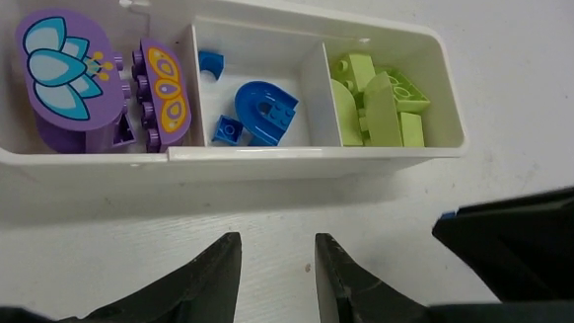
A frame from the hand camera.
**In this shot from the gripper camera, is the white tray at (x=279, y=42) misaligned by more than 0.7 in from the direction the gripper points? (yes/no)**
no

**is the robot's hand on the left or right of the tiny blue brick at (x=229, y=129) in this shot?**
right

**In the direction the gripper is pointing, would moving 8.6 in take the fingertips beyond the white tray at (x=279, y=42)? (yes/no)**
yes

